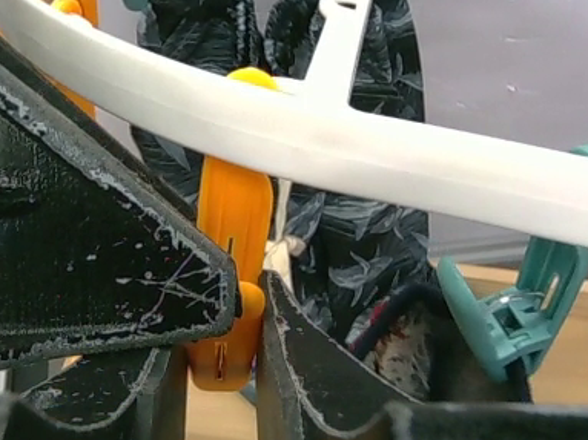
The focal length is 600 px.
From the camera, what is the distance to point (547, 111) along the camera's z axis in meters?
0.632

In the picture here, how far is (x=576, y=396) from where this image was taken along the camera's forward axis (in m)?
0.604

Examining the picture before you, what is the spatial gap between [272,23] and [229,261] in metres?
0.364

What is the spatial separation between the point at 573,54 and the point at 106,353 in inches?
23.30

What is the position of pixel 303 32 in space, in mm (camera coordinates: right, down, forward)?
(6, -132, 421)

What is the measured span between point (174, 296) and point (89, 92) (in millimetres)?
55

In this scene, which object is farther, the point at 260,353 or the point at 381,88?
the point at 381,88

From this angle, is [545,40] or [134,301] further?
[545,40]

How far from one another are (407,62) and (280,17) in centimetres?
10.2

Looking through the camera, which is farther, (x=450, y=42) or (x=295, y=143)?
(x=450, y=42)

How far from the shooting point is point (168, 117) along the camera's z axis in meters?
0.114

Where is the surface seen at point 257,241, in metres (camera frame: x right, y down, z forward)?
(-0.007, 0.004, 0.117)

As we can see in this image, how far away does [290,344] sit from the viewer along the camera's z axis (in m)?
0.098

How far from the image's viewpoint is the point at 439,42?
21.61 inches

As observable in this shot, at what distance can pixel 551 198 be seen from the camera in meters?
0.107

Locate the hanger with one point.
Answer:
(393, 158)

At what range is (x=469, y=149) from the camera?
0.345 feet

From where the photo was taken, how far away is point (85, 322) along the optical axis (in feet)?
0.285

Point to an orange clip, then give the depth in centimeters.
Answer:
[237,220], 11.6 centimeters
